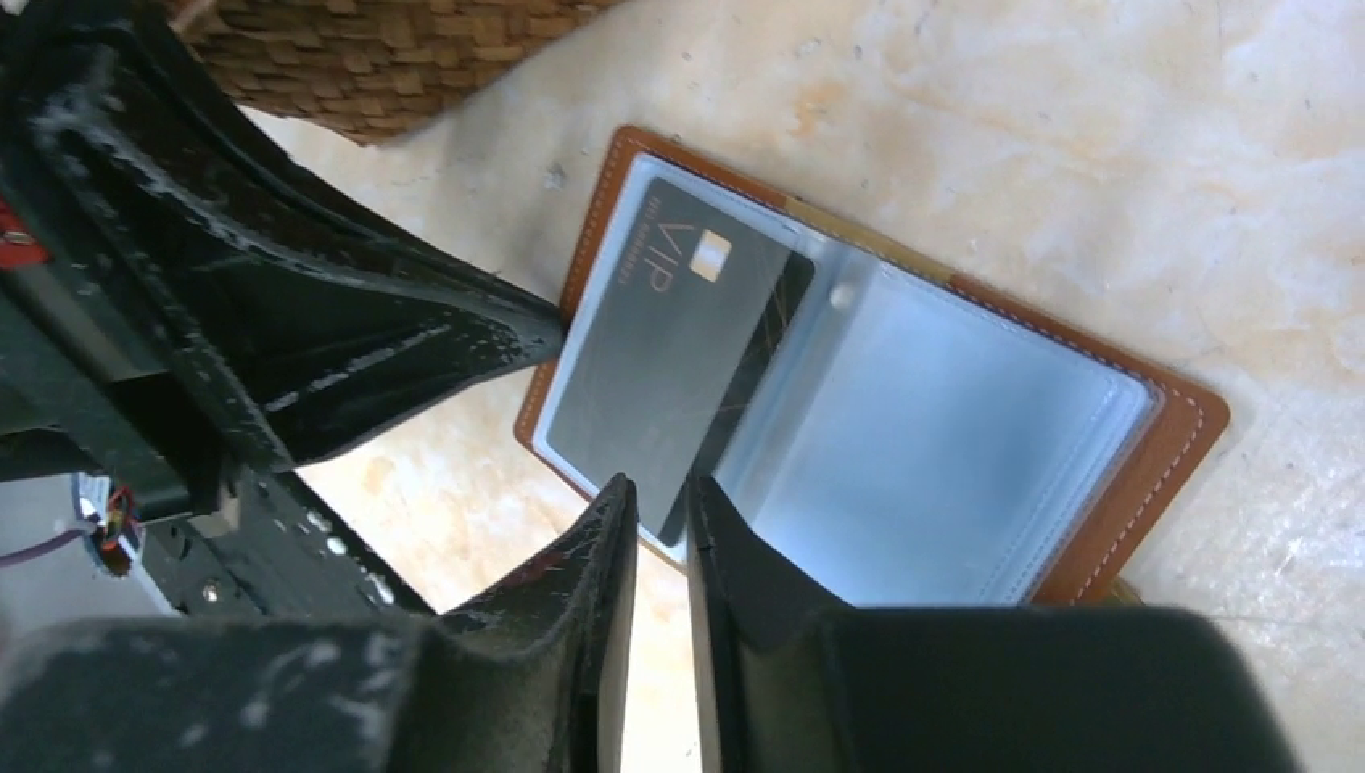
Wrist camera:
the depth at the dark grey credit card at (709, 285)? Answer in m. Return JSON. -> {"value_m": 0.177}
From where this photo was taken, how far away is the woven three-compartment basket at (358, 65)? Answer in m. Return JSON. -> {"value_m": 0.197}
